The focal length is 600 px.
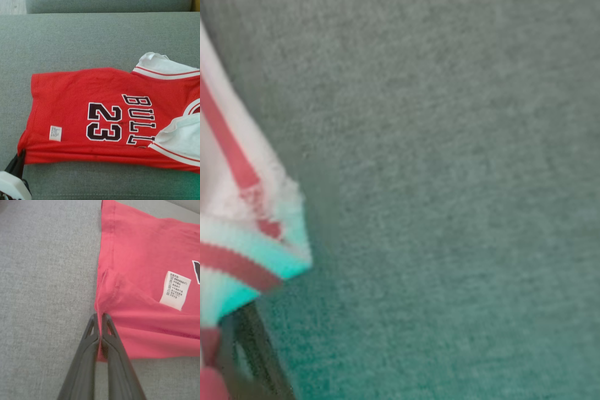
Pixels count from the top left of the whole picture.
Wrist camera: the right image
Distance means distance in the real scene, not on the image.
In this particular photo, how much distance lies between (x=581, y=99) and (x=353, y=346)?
63mm

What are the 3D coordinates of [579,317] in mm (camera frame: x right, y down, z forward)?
(29, 20, 117)

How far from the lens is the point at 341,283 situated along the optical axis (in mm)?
117

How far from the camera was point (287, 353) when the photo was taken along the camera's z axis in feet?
0.369

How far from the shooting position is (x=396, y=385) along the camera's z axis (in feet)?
0.368

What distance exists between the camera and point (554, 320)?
0.384ft

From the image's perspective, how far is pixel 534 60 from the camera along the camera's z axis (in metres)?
0.134

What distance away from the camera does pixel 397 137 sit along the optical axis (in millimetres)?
128

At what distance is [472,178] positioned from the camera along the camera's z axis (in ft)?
0.410

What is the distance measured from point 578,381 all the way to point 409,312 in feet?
0.095

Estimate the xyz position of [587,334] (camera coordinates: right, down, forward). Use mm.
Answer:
(30, 23, 117)

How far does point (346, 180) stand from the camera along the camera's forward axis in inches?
4.89

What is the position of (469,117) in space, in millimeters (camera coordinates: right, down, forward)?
(12, -16, 129)

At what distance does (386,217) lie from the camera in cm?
12.2
